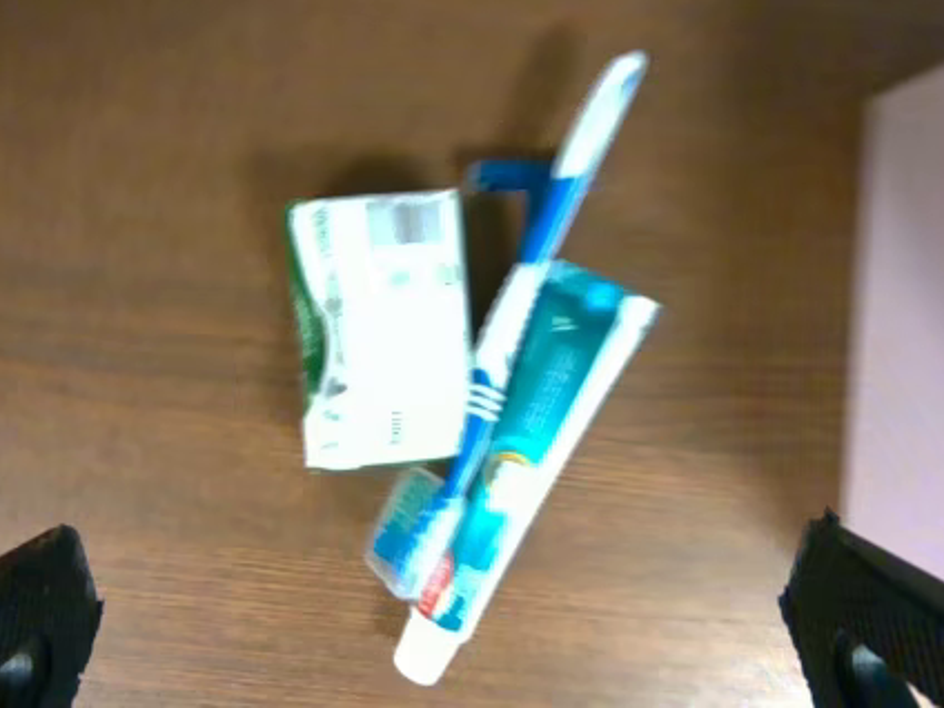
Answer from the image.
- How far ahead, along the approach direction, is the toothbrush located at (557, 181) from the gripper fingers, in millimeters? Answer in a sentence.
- Projected onto the approach axis, the distance from the fingertips to the toothbrush located at (557, 181) comes to 161 mm.
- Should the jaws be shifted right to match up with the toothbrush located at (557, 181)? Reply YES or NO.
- YES
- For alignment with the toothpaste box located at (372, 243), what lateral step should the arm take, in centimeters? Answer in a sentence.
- Seen from the wrist camera, the toothpaste box located at (372, 243) is offset from the fingertips by 2.3 cm left.
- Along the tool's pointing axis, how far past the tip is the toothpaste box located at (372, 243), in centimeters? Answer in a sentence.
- Projected onto the approach axis, the distance from the fingertips to the toothpaste box located at (372, 243) comes to 14.0 cm.
